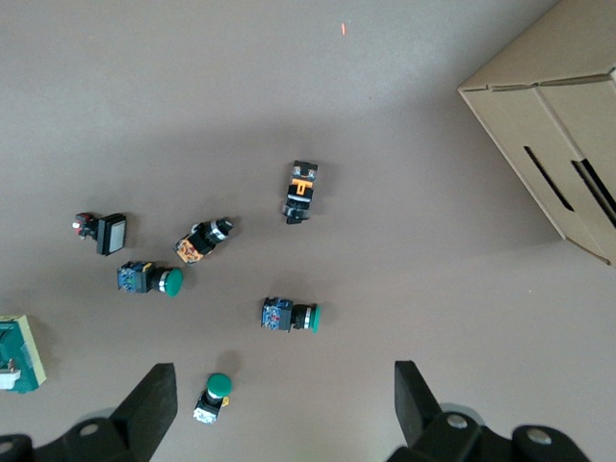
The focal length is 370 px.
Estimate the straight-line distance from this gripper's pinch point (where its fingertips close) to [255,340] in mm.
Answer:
406

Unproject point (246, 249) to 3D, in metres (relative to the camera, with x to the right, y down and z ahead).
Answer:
(-0.086, 0.023, 0.503)

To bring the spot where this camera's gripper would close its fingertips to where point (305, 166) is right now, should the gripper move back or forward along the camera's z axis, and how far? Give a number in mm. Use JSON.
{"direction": "forward", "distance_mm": 276}

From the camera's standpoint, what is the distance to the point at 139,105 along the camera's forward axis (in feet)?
1.47

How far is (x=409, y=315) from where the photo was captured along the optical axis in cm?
52.5

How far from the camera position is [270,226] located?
491 millimetres

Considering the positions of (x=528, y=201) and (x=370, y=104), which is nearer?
(x=370, y=104)

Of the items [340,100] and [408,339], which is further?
[408,339]

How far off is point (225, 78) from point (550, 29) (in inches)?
13.02

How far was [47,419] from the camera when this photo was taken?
62.6 cm

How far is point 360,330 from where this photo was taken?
53.7 centimetres

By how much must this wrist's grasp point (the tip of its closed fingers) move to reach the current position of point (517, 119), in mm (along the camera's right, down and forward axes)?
(199, -162, 172)

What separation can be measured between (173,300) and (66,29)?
0.36 m

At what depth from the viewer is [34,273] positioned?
0.53 metres

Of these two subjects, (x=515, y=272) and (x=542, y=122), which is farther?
(x=515, y=272)

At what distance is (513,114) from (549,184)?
100mm

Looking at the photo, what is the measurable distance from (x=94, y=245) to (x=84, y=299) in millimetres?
92

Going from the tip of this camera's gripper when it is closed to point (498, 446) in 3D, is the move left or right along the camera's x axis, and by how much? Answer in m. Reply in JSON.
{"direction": "right", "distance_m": 0.061}

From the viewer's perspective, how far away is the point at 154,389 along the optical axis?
5.06 inches

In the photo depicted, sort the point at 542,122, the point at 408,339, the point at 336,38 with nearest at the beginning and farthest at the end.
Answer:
1. the point at 542,122
2. the point at 336,38
3. the point at 408,339

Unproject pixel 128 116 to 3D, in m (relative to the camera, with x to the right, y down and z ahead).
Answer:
(-0.222, -0.141, 0.452)

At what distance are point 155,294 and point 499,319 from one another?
0.49 metres

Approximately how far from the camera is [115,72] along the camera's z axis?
0.44 metres

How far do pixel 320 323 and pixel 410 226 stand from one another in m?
0.19

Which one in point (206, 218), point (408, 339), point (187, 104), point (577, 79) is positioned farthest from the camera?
point (408, 339)

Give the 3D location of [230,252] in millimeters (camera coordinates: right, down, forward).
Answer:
(-108, 27, 506)

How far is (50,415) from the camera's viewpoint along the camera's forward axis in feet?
2.04
